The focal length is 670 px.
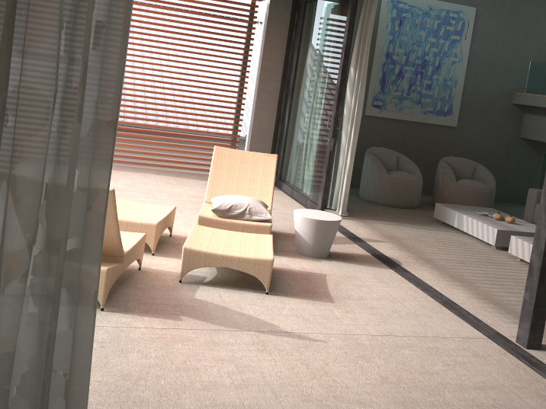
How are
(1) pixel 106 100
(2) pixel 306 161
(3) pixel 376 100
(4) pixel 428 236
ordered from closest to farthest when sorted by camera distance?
(1) pixel 106 100 < (4) pixel 428 236 < (2) pixel 306 161 < (3) pixel 376 100

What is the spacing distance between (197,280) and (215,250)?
318 mm

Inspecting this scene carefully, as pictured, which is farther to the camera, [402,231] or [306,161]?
[306,161]

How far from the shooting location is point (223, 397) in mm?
3569

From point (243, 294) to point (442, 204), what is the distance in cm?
480

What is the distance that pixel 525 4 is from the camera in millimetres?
11393

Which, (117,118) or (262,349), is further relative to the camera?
(262,349)

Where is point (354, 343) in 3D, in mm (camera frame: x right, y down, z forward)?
(532, 906, 4540)

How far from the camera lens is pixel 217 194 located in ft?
23.0

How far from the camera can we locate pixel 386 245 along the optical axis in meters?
7.40

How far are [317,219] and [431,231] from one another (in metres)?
2.66

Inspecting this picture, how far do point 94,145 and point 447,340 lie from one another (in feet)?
11.8

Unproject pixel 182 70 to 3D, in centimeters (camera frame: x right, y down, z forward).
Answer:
(-208, -308, 1524)

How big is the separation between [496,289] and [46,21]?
5419mm

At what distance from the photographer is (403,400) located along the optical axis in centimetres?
384

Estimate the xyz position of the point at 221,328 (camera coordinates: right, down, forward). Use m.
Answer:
(-0.33, 0.79, 4.46)

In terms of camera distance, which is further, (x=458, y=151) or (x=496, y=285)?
(x=458, y=151)

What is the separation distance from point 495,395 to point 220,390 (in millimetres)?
1633

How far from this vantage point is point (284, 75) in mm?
10512

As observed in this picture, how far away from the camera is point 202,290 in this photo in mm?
5137

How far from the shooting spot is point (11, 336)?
1.94 metres

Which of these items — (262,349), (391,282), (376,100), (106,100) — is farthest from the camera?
(376,100)

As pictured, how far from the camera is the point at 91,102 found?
1.94 meters
